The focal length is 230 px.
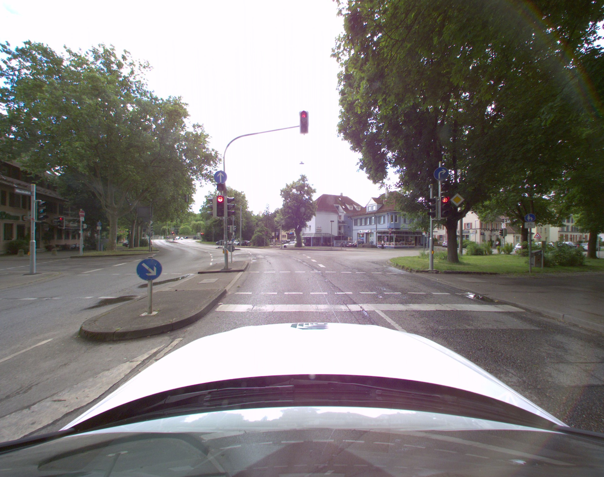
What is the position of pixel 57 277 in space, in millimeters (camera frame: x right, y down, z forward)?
(-10584, 1685, 9624)

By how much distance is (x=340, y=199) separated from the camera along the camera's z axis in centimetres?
6485

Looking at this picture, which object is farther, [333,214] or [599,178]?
[333,214]

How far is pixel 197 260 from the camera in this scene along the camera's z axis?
54.7 ft

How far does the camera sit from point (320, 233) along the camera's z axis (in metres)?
57.2

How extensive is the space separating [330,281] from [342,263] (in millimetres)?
6267

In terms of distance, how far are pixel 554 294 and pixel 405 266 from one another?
18.8 feet

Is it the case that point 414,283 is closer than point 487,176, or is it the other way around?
point 414,283

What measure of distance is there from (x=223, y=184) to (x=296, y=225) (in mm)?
28994

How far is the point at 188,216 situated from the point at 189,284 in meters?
51.2

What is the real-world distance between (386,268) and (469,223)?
51.7 meters

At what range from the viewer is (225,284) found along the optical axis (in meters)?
7.47

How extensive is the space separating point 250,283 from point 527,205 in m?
29.5

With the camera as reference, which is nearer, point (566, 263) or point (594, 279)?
point (594, 279)

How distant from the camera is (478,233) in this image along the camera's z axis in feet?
164

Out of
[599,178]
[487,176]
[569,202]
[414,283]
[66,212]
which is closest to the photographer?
[414,283]

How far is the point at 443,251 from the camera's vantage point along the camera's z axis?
1864cm

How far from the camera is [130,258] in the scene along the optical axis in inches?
755

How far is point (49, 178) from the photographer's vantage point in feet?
77.2

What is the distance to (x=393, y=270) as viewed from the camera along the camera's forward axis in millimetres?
11249

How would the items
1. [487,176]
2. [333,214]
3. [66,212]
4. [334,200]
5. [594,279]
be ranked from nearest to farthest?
[594,279] → [487,176] → [66,212] → [333,214] → [334,200]

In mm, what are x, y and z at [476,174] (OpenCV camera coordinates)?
(7503, -2722, 9958)

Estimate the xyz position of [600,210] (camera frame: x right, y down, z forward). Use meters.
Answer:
(22.68, -2.05, 17.41)
